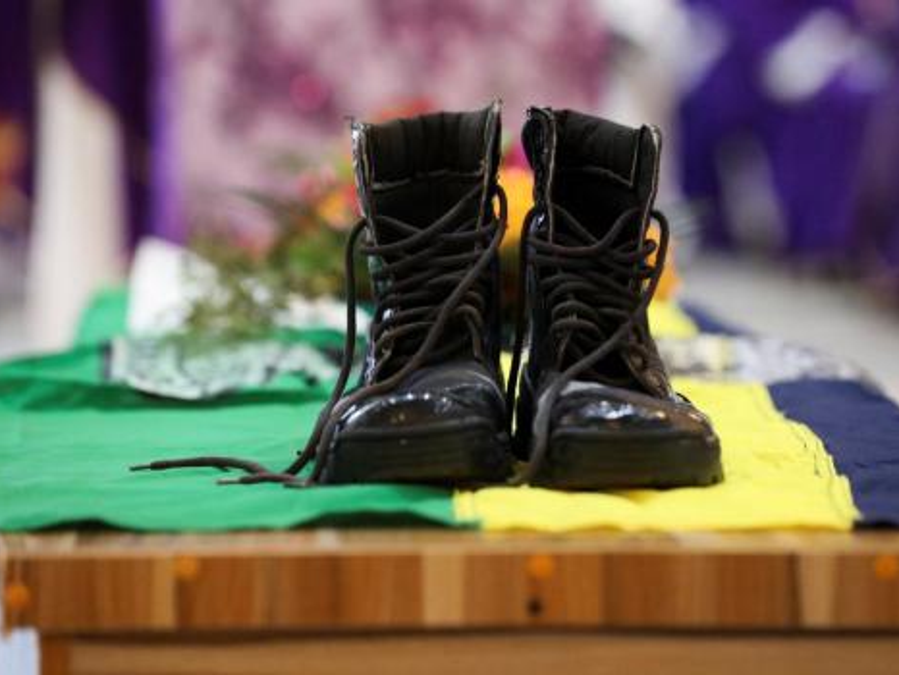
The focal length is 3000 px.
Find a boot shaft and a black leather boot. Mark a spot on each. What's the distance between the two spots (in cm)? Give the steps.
Boot shaft: at (585, 216), depth ≈ 197.0 cm
Black leather boot: at (415, 315), depth ≈ 195.1 cm
Gap in the image plane ≈ 12.8 cm
Depth gap = 197.0 − 195.1 = 1.9 cm
Total distance = √(gap in the image plane² + depth gap²) = √(12.8² + 1.9²) = 12.9 cm
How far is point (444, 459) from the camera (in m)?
1.849
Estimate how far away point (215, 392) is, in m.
2.254
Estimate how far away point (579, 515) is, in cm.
178.9
